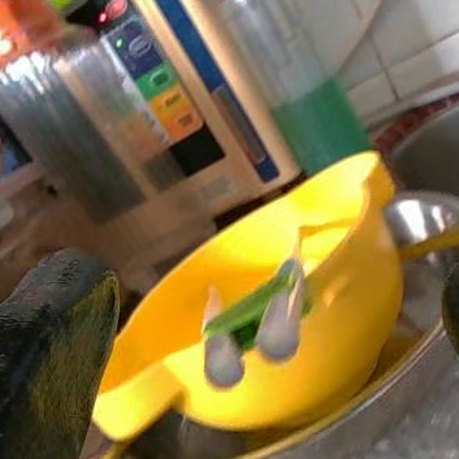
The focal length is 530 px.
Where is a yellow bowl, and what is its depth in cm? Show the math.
Position in the image: (155, 373)
Endpoints: (98, 424), (395, 249)
Apparent size = √((395 − 98)² + (424 − 249)²) = 345 px
Actual size ≈ 11.7 cm
Depth = focal length × actual size / apparent size = 530 × 11.7 / 345 = 18.0 cm
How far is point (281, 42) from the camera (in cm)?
39.2
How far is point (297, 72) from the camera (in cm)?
39.9
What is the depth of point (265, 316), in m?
0.112
